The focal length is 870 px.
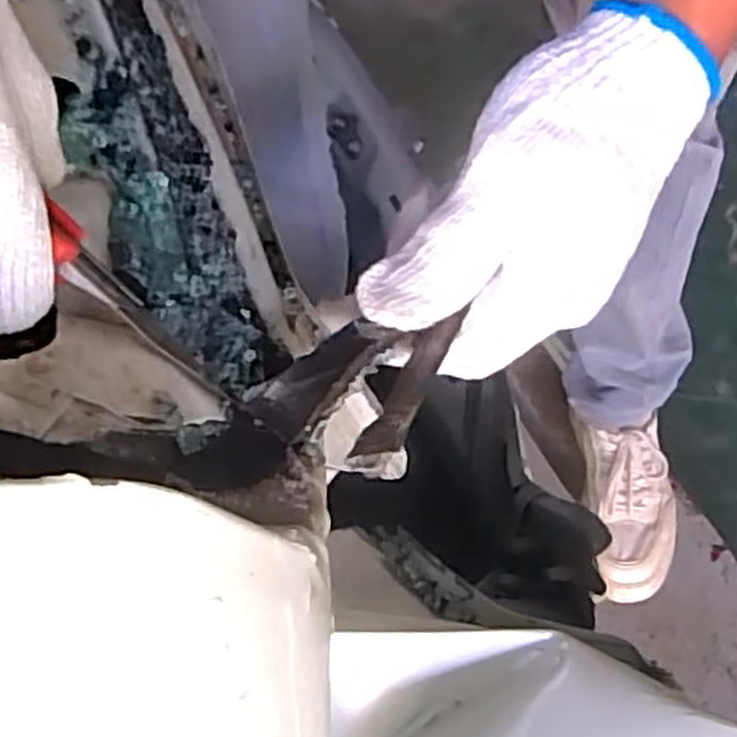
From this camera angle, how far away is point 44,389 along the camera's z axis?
25.6cm

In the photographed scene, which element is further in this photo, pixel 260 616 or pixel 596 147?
pixel 596 147

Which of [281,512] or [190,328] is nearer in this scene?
[281,512]

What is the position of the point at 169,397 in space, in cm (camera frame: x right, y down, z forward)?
(-5.9, 1.0, 27.4)

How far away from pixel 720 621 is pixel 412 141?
0.971 metres

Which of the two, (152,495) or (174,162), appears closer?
(152,495)

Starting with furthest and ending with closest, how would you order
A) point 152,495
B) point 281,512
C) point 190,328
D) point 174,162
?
1. point 174,162
2. point 190,328
3. point 281,512
4. point 152,495

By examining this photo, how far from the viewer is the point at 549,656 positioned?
0.291 m

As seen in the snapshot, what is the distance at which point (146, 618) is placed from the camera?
0.218m

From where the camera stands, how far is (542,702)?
10.76 inches

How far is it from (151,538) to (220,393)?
74 mm

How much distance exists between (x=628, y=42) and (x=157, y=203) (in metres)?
0.171

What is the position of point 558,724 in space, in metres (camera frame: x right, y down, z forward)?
(0.062, 0.118, 0.268)

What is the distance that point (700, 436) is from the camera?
1.836m

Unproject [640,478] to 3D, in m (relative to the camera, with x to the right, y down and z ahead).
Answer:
(0.274, 0.112, 0.843)

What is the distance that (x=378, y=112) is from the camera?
987mm

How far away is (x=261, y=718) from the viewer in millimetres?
224

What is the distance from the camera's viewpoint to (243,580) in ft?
0.746

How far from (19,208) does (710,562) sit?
147.6cm

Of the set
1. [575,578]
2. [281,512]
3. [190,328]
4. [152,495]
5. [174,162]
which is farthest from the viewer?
[575,578]

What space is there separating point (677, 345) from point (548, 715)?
2.014ft

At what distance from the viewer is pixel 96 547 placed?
21.5cm

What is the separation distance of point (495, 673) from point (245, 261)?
0.172 meters
